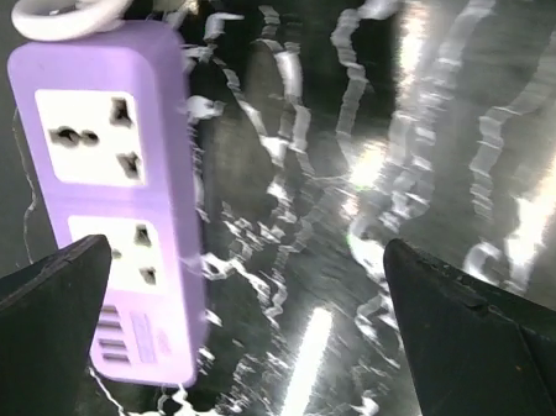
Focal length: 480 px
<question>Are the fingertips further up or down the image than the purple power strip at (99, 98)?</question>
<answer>Down</answer>
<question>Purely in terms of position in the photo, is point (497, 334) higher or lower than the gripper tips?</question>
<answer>Lower</answer>
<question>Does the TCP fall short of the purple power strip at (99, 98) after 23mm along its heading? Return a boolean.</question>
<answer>True</answer>
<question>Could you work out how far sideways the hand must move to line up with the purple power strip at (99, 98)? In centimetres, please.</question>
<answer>left by 4.7</answer>
